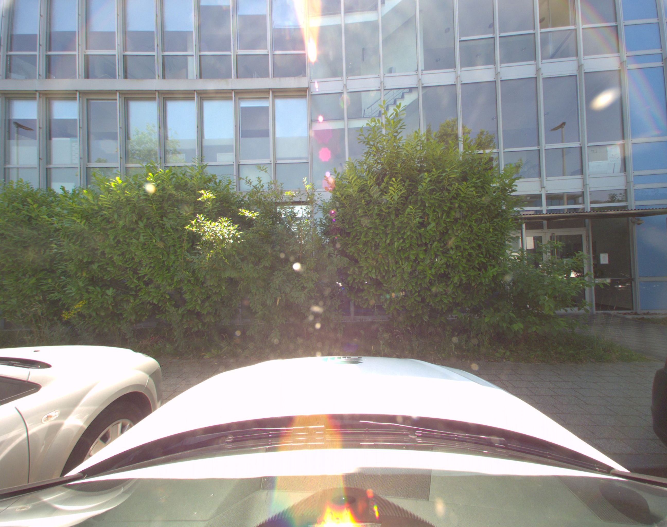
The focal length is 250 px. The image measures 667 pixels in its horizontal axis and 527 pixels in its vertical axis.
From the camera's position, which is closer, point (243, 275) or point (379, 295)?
point (243, 275)

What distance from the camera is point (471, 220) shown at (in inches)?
156

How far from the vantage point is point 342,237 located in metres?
4.24

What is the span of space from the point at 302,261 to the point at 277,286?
2.22 ft

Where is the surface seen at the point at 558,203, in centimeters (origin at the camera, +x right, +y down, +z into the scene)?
(802, -211, 907)

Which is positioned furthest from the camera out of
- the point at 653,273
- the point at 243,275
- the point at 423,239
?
the point at 653,273

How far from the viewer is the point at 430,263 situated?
381 centimetres

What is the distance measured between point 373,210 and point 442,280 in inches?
61.9

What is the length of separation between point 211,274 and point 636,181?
11.8 meters

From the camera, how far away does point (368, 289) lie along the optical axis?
4.10 meters

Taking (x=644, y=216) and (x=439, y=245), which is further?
(x=644, y=216)

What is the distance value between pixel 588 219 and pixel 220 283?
10195 mm

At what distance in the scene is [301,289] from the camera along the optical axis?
12.3 feet

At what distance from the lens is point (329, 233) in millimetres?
4643

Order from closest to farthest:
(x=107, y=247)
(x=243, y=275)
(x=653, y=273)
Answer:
1. (x=243, y=275)
2. (x=107, y=247)
3. (x=653, y=273)

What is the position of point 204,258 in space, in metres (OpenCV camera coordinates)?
(-1.83, -0.04, 3.42)

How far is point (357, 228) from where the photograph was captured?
3.80 m

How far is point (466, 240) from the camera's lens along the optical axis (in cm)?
379

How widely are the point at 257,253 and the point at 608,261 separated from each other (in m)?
10.9

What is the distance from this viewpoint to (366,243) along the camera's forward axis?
3.92 m

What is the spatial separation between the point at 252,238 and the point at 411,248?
2.34 m

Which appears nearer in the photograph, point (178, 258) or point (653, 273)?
point (178, 258)

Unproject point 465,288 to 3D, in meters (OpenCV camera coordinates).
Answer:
(2.30, 0.47, 4.51)
